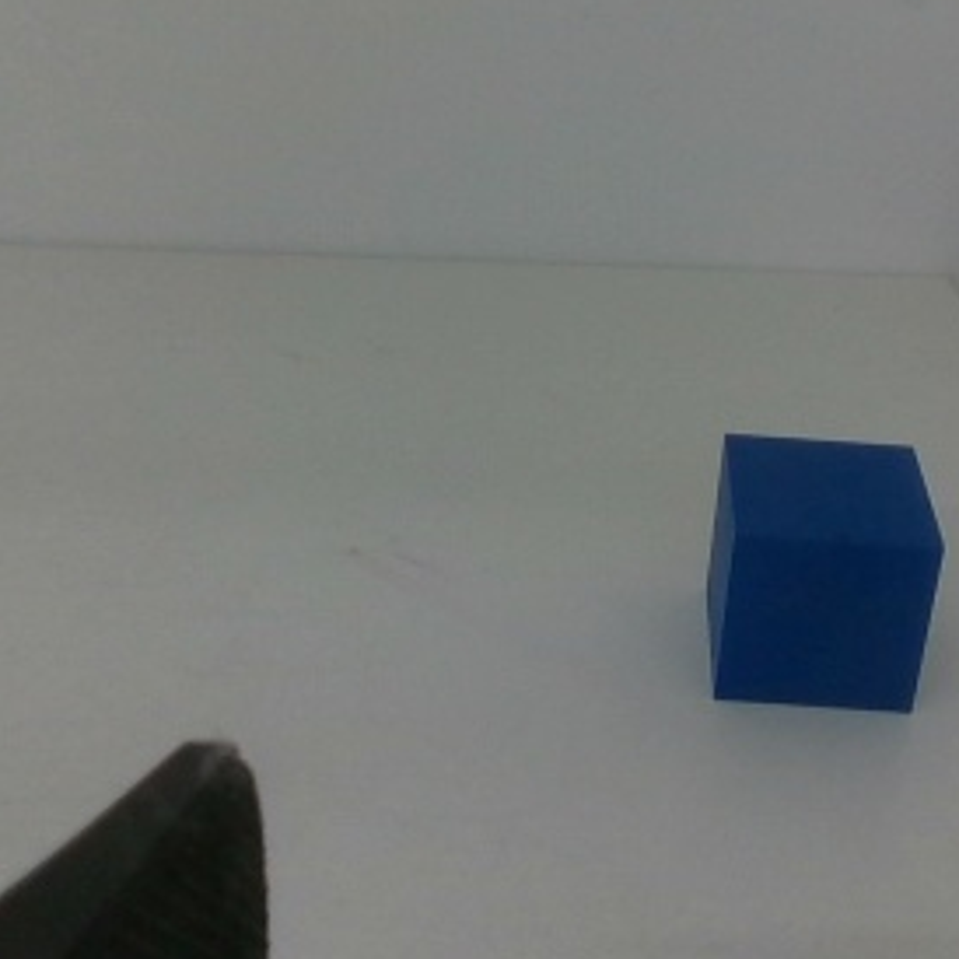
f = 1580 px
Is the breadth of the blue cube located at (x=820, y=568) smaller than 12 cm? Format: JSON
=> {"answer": true}
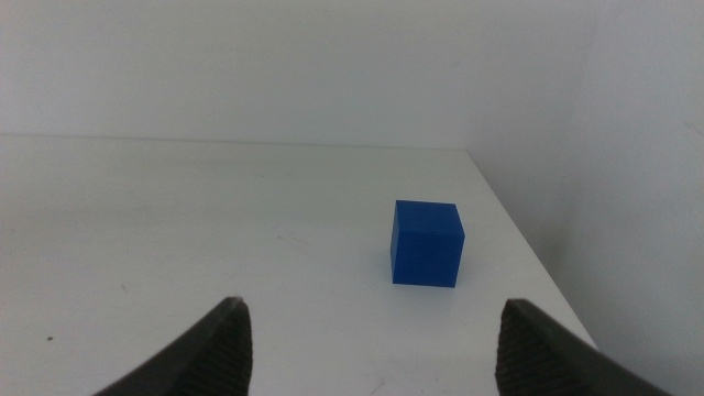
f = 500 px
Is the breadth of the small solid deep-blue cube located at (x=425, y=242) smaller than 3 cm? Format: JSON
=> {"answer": false}
